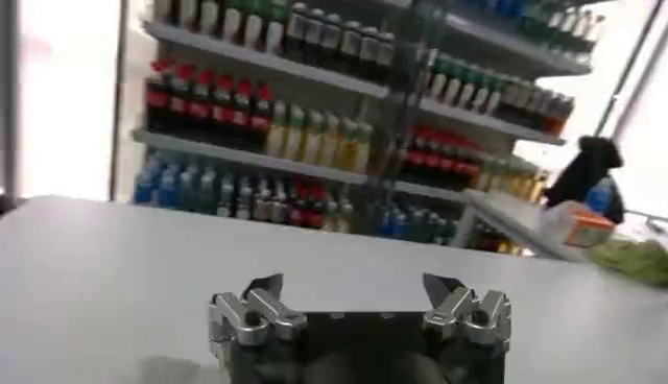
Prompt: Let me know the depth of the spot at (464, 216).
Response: 57.1 in.

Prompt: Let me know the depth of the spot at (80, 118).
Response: 66.2 in.

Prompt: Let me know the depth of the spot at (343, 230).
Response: 59.5 in.

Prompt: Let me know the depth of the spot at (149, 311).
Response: 13.6 in.

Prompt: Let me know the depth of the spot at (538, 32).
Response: 61.9 in.

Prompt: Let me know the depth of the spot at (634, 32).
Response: 87.4 in.

